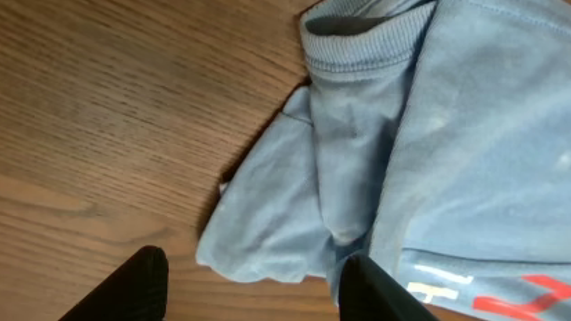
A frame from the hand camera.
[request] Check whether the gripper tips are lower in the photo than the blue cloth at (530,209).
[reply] yes
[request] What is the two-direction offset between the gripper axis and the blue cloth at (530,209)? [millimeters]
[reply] 133 mm to the right / 65 mm down
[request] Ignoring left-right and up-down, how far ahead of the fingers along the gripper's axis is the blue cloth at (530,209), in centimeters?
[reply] about 10.3 cm
